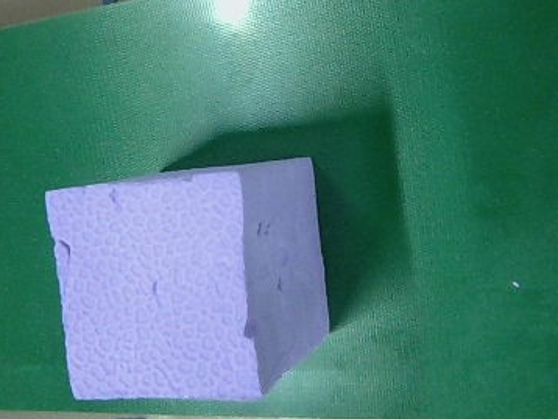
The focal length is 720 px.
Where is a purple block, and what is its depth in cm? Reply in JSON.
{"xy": [190, 271], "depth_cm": 18.0}
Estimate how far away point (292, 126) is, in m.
0.24
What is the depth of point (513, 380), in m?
0.22
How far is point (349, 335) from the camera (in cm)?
23.7
